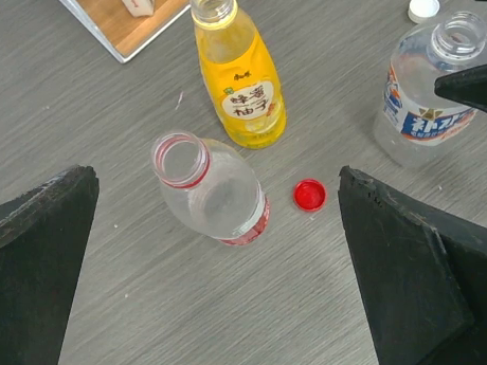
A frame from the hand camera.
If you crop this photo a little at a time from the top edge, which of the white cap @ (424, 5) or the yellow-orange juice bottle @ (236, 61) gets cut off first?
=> the white cap
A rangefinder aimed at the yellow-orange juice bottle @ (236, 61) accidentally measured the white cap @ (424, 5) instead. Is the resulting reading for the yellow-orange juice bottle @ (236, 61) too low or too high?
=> too high
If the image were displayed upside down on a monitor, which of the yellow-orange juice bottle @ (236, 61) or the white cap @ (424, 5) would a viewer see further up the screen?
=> the yellow-orange juice bottle
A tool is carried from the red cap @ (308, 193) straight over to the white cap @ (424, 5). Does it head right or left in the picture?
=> right
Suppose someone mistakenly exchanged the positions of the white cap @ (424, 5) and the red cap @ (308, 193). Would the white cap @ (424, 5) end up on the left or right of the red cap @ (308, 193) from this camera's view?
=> left
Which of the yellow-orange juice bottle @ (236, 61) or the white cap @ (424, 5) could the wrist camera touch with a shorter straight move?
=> the yellow-orange juice bottle
